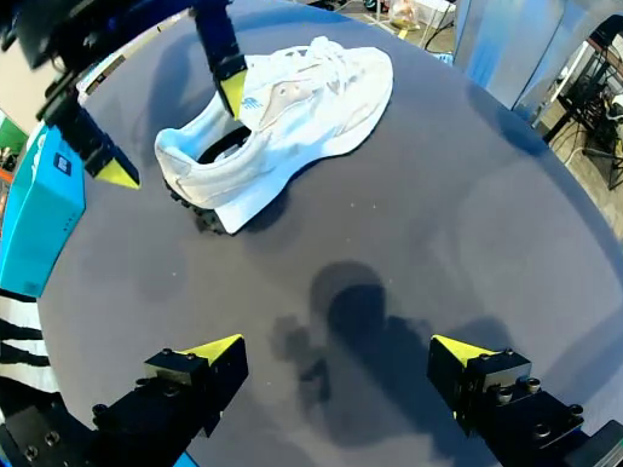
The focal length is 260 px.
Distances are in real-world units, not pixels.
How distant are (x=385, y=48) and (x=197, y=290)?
44.8 cm

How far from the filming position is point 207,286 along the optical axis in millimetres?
255

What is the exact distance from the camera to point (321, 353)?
21.6cm

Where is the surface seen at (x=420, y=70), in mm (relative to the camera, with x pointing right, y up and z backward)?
(157, 250, -305)

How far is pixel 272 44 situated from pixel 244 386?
0.534 metres

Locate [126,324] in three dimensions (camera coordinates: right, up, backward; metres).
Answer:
(-0.252, -0.116, -0.260)

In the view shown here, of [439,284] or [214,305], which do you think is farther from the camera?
[214,305]

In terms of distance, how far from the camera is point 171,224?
0.949ft

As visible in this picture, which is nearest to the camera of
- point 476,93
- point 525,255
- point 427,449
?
point 427,449

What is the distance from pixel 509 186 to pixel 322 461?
367mm

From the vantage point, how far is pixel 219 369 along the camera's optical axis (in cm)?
8.1

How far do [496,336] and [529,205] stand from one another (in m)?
0.160

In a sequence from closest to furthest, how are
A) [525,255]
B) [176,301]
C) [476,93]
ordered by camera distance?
1. [525,255]
2. [176,301]
3. [476,93]

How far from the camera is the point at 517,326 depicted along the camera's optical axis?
0.607 ft

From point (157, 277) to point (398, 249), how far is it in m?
0.277

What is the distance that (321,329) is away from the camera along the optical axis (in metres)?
0.223

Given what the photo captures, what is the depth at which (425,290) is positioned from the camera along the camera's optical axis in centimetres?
21.7

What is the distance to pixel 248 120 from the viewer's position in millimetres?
199

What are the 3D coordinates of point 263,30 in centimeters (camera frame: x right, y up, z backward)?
(-11.7, 43.2, -41.4)

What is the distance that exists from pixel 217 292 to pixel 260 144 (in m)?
0.154

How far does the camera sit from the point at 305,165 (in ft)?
0.916

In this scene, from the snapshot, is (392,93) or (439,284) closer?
(439,284)
